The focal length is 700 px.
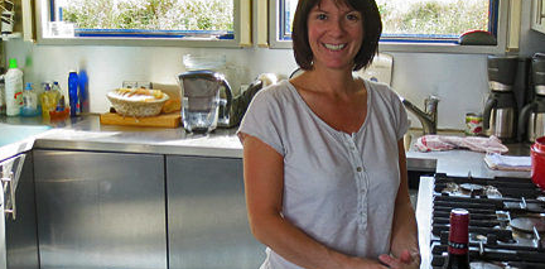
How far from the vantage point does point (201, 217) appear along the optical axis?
10.2 feet

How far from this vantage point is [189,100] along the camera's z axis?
10.8ft

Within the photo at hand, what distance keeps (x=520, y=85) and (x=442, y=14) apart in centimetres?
52

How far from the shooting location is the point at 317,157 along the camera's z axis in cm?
151

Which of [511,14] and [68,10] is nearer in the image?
[511,14]

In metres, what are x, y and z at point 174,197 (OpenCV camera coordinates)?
(-0.43, 0.28, 3.12)

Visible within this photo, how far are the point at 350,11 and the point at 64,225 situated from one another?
86.2 inches

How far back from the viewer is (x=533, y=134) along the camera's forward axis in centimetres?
305

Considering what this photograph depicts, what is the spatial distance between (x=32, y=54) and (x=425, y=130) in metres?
2.15

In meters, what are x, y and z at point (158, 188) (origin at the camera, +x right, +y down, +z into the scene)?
(-0.50, 0.24, 3.13)

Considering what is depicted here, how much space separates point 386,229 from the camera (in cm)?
158

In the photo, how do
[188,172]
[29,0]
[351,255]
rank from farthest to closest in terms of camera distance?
[29,0], [188,172], [351,255]

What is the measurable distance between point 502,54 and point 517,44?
0.09m

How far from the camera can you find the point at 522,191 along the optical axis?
7.42 feet

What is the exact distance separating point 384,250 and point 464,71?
200cm

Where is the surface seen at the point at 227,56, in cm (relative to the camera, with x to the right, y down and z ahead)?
(-23, -40, 363)

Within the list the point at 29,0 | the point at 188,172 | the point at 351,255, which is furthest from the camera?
the point at 29,0

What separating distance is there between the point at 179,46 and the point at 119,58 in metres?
0.36

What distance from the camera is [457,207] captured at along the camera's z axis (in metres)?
2.04

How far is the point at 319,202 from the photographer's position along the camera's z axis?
151 cm

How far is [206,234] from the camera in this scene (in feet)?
10.2

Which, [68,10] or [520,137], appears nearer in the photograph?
[520,137]
